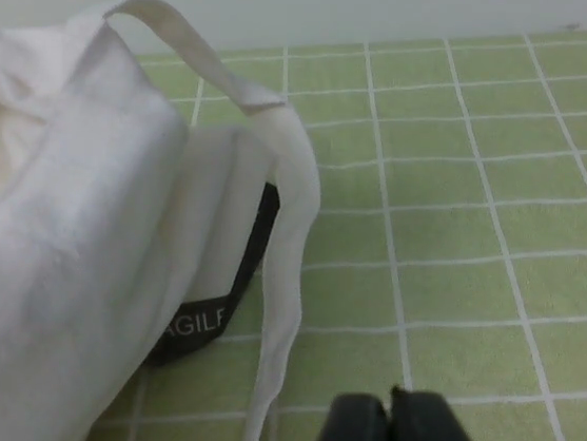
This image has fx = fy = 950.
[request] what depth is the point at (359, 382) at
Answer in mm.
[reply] 364 millimeters
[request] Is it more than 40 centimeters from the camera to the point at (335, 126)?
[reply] yes
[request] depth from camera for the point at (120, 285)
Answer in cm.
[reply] 29.1 centimeters
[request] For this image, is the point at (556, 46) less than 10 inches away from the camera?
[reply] no
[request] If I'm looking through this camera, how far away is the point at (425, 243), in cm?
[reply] 43.8 centimeters
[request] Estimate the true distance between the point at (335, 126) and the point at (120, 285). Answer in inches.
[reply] 10.0 inches
